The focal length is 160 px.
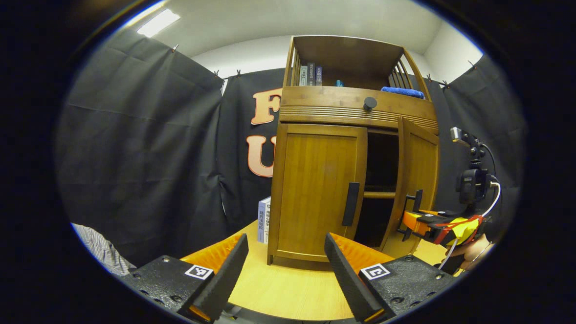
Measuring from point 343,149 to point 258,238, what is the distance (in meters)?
0.624

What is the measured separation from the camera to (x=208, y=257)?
85mm

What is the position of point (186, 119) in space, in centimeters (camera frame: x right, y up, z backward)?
(-66.7, 30.9, -83.2)

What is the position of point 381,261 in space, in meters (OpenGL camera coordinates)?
(0.068, -0.083, -0.076)

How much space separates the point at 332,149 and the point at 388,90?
0.343m

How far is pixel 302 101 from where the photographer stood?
0.455 metres

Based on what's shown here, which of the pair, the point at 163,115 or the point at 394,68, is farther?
the point at 163,115

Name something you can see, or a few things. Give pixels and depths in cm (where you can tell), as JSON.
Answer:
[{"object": "light wooden table", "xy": [289, 293]}, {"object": "shoe cabinet", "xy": [318, 186], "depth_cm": 42.7}]

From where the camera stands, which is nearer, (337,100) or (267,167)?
(337,100)

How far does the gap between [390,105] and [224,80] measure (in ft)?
4.489

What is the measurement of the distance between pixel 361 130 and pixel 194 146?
3.199ft

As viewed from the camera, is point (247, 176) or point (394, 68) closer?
point (394, 68)

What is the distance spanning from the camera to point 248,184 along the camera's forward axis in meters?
1.089

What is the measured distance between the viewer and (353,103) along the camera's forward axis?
1.370 ft

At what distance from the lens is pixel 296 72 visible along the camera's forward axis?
605 mm

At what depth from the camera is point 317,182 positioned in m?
0.428

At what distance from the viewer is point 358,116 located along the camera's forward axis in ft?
1.351

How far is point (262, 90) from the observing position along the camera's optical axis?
42.16 inches
